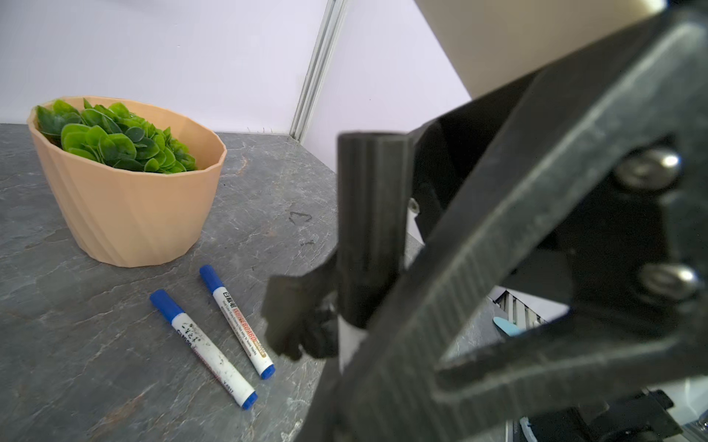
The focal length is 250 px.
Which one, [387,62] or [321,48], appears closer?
[387,62]

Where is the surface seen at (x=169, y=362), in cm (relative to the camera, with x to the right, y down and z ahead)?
(-16.3, 11.7, 21.4)

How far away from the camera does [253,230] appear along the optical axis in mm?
376

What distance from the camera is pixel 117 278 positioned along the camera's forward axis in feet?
0.800

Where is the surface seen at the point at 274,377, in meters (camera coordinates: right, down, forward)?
(-0.082, 0.145, 0.240)

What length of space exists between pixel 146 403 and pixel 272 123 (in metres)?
0.644

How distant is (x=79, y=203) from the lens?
0.198 metres

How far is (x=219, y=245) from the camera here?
12.87 inches

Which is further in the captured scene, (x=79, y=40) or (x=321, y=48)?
(x=321, y=48)

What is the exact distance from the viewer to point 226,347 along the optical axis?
242mm

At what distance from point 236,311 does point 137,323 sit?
81mm

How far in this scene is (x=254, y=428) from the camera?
0.676ft

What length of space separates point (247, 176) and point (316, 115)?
36.3 cm

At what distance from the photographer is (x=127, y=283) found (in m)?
0.245

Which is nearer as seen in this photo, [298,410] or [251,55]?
[298,410]

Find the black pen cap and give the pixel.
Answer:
[370,229]

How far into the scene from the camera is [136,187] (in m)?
0.196

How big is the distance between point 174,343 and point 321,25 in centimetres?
73.2
